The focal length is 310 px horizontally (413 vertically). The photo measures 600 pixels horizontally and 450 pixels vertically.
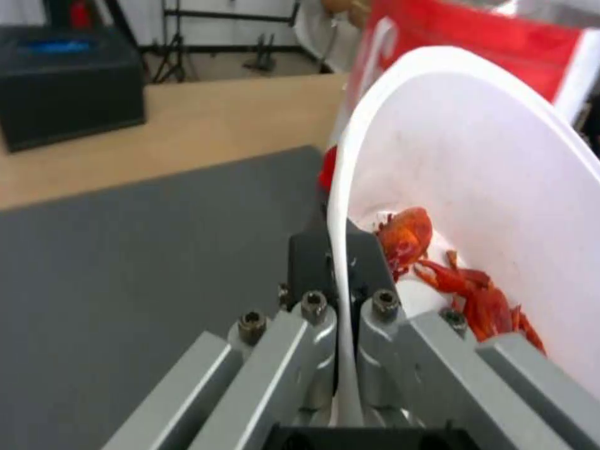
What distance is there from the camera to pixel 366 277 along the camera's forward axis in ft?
0.366

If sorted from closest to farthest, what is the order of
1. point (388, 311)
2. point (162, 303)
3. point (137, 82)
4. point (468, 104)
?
point (388, 311), point (468, 104), point (162, 303), point (137, 82)

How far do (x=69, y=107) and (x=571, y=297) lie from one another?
60.3 cm

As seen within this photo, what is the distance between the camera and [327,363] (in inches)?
3.78

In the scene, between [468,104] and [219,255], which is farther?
[219,255]

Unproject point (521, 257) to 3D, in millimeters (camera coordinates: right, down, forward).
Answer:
(151, 17, 208)

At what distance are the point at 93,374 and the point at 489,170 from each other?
14.63 inches

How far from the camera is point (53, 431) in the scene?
267 mm

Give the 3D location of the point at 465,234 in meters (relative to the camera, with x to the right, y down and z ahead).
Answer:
(0.120, 0.005, 0.223)

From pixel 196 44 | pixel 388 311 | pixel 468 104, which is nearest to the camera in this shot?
pixel 388 311

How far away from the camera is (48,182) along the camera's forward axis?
0.427 metres

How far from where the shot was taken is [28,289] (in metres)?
0.333

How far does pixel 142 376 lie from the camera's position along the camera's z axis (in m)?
0.311

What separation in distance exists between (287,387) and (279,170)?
0.518m

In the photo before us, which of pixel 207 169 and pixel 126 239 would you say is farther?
pixel 207 169

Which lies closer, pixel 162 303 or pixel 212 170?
pixel 162 303

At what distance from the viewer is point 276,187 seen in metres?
0.548

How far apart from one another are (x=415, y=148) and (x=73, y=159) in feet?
1.635

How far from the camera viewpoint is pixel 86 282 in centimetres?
35.6

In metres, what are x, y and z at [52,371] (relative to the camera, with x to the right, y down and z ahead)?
(-0.239, 0.106, 0.293)

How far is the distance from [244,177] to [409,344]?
0.484m

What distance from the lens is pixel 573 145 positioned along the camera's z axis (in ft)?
0.593
